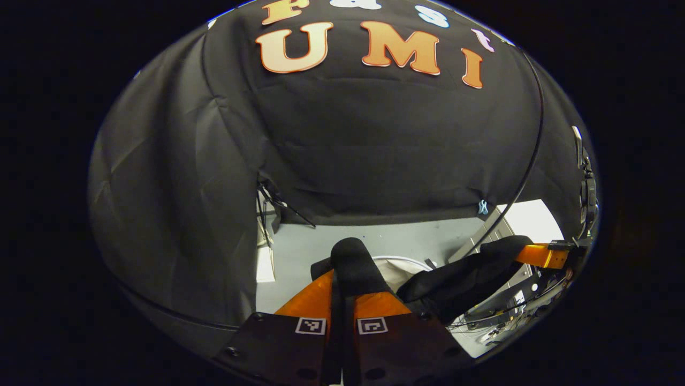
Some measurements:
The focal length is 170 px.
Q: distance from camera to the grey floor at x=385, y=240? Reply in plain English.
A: Looking through the camera, the grey floor at x=385, y=240 is about 1.115 m away.
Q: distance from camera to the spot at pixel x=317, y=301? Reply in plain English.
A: Looking through the camera, the spot at pixel x=317, y=301 is about 0.088 m away.
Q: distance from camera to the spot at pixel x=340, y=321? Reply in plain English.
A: Looking through the camera, the spot at pixel x=340, y=321 is about 0.069 m away.
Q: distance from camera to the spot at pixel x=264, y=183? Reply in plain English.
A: Looking through the camera, the spot at pixel x=264, y=183 is about 1.016 m away.
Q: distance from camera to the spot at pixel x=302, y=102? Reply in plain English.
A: Looking through the camera, the spot at pixel x=302, y=102 is about 0.679 m away.
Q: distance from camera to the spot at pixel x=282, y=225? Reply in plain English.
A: Looking through the camera, the spot at pixel x=282, y=225 is about 1.281 m away.
